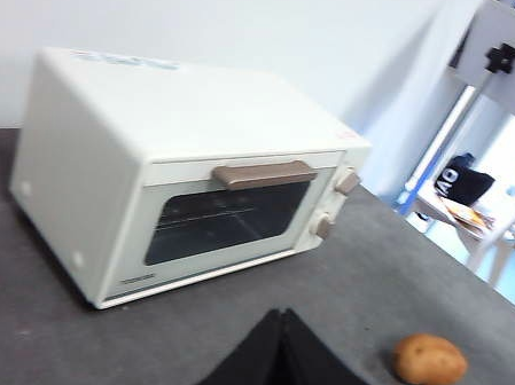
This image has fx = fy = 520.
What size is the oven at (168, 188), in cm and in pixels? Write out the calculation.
Actual size ≈ 40.4 cm
Edges: (13, 169), (338, 210)
Apparent size = sqrt((338 - 13)^2 + (210 - 169)^2) = 328 px
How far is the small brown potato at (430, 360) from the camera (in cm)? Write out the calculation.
Actual size ≈ 9.2 cm
Edges: (392, 360), (467, 360)
Apparent size = 467 - 392 = 75 px
Distance from the camera = focal length * actual size / apparent size = 520 * 9.2 / 75 = 63.8 cm
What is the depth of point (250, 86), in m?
0.670
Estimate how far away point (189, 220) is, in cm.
51.7
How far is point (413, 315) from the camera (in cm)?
77.3
